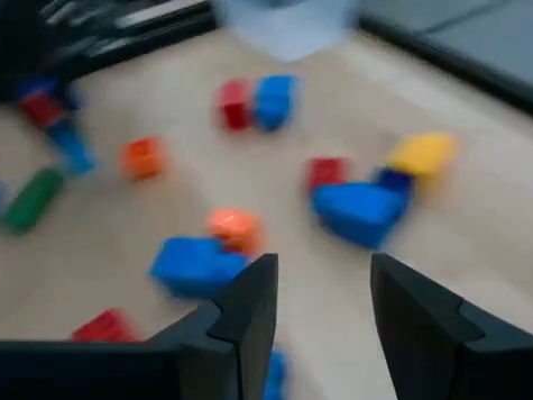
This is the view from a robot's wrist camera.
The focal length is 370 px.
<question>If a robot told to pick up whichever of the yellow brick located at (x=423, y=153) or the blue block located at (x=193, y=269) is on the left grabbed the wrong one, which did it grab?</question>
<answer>the yellow brick</answer>
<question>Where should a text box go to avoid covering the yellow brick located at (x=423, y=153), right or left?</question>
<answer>left</answer>
